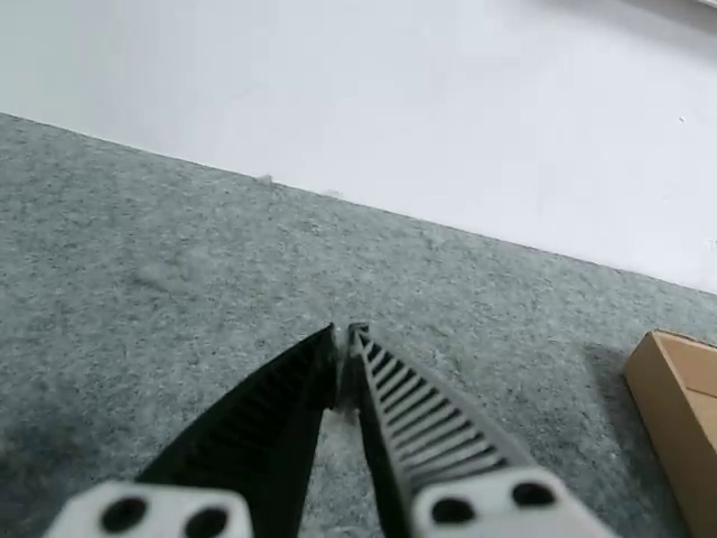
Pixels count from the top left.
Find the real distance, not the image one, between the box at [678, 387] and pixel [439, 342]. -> 14.5 cm
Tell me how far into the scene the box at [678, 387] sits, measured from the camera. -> 30.7 cm
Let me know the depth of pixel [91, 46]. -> 38.9 cm
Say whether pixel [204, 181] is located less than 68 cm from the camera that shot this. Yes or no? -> yes
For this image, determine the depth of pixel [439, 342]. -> 33.8 cm
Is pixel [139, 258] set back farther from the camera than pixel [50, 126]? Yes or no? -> no
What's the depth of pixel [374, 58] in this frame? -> 40.0 cm
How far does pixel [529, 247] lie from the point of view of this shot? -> 50.3 cm
